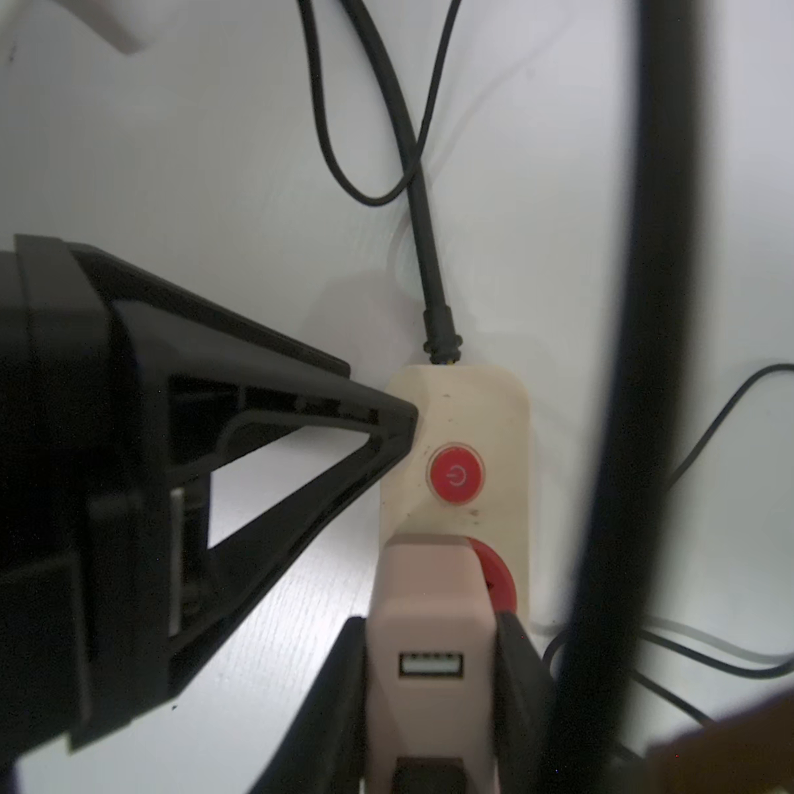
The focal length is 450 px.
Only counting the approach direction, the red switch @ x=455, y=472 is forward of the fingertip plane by 5 centimeters.
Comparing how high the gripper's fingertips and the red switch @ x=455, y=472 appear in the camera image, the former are lower.
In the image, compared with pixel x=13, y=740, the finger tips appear higher.
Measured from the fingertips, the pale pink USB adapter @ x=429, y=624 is 2 centimeters away.
